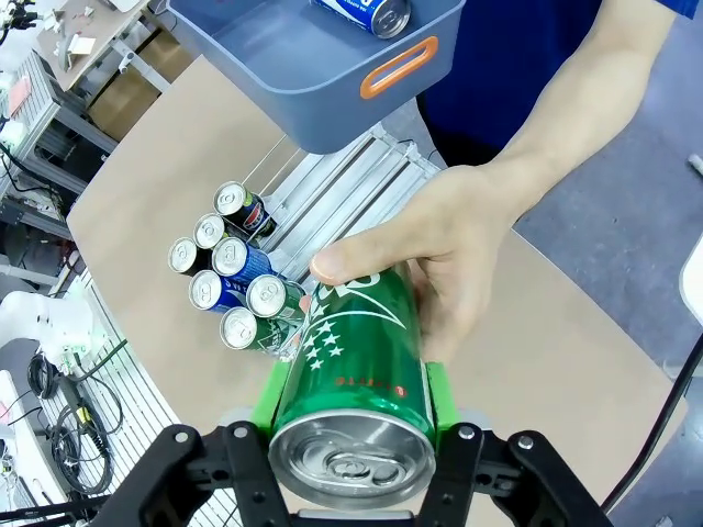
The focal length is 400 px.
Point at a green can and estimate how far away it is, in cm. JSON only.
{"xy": [353, 441], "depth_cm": 10.4}
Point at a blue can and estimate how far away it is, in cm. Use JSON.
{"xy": [215, 293], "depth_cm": 48.5}
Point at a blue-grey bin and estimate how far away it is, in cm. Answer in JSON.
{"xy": [313, 54], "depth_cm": 38.1}
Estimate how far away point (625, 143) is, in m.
1.343
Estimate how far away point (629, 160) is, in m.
1.327
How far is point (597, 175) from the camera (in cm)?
135.8
